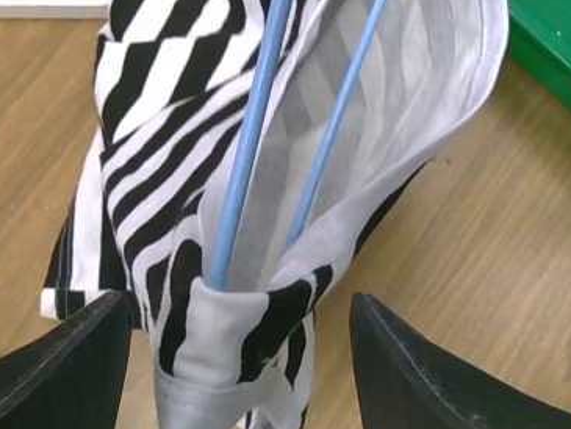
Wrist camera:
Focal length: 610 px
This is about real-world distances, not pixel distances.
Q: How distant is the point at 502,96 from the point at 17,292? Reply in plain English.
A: I get 36.3 cm.
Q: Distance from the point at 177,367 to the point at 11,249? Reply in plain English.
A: Approximately 33.7 cm.
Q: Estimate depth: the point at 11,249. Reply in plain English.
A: Estimated at 42.6 cm.
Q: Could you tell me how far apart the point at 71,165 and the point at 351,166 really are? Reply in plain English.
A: Around 28.6 cm, point to point.
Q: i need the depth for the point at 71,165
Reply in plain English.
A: Somewhere near 43.5 cm.
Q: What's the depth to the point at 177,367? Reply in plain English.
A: That's 13.4 cm.
